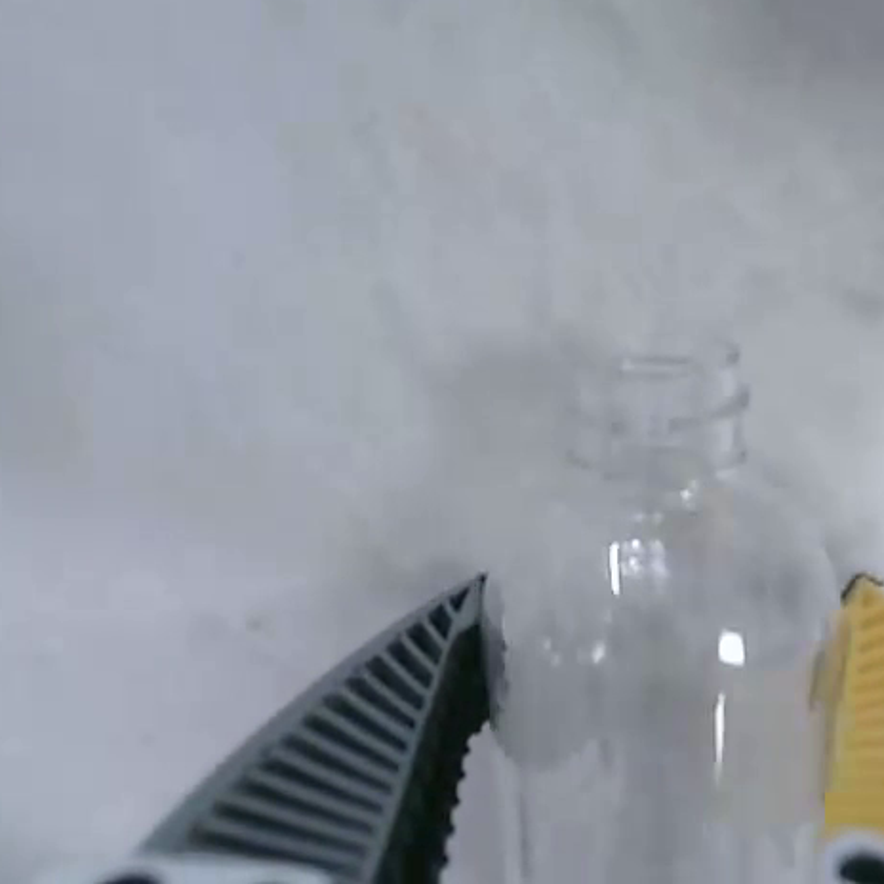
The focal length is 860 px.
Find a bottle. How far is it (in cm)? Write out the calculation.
Position in the image: (658, 618)
Edges: (484, 613), (833, 613)
Size in the image = 833 - 484 = 349 px
Physical size: about 4.6 cm
Depth = focal length * physical size / size in the image = 860 * 4.6 / 349 = 11.3 cm
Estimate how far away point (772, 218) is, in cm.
11.5
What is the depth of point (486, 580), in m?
0.132
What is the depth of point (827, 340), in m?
0.121
